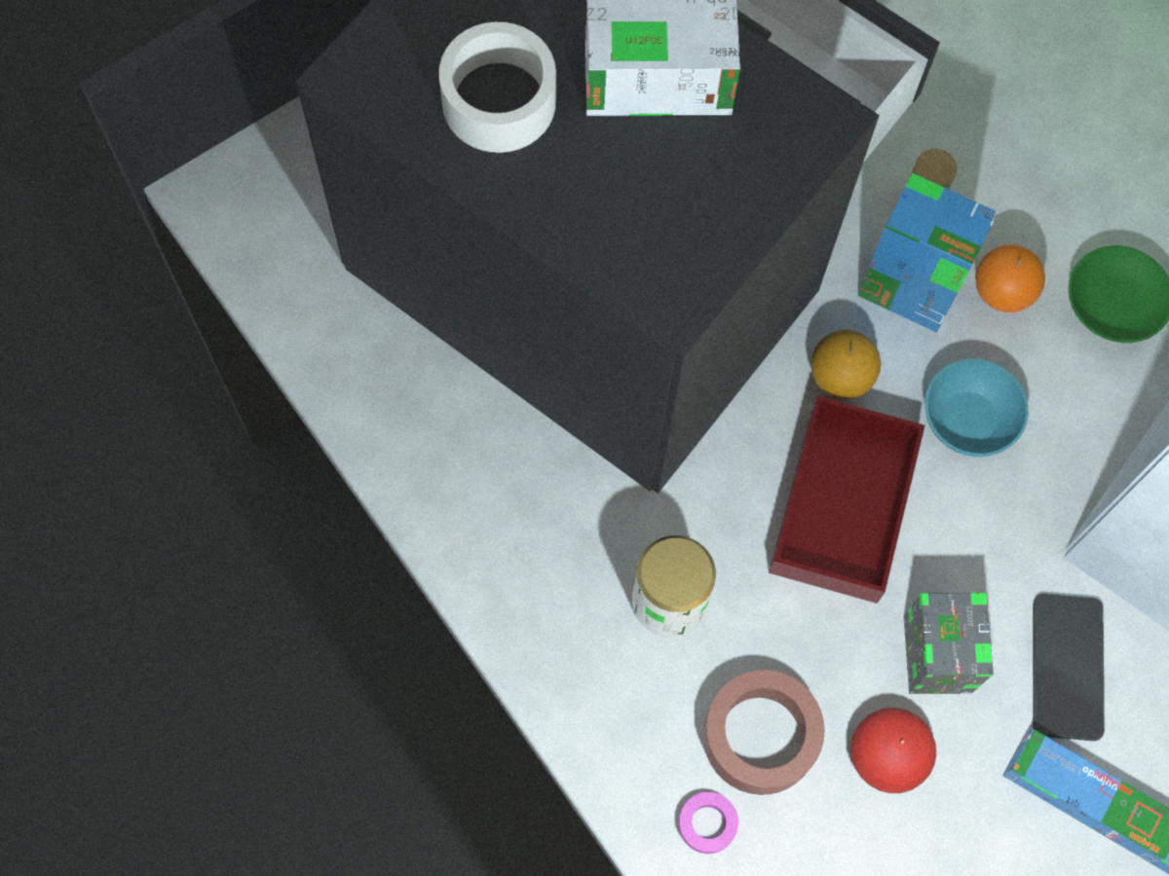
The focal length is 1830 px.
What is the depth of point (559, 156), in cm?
154.8
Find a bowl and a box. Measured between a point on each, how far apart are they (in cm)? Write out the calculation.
Bowl: at (1120, 294), depth: about 191.8 cm
Box: at (925, 252), depth: about 176.6 cm
Offset in the image plane: about 23.4 cm
Depth offset = 191.8 - 176.6 = 15.2 cm
Total distance = sqrt(offset in the image plane^2 + depth offset^2) = sqrt(23.4^2 + 15.2^2) = 27.9 cm
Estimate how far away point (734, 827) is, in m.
1.717
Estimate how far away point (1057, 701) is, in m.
1.772
